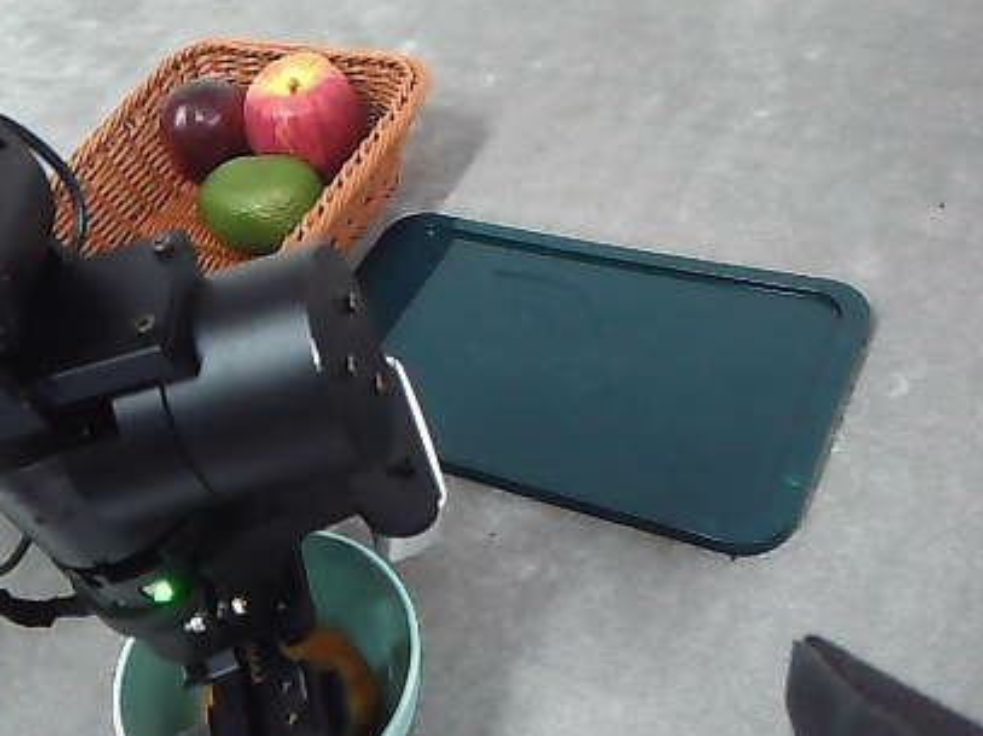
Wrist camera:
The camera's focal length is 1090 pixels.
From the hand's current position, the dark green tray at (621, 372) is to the right.
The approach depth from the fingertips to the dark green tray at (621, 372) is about 15.6 inches.
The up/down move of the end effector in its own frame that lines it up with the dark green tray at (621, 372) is 4.0 inches down.
